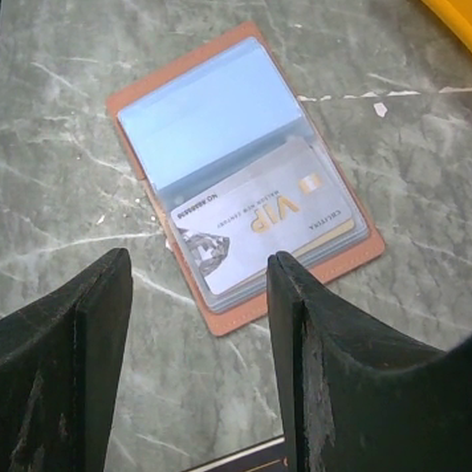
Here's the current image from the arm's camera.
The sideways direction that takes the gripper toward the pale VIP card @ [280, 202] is right.
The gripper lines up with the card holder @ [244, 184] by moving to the right.
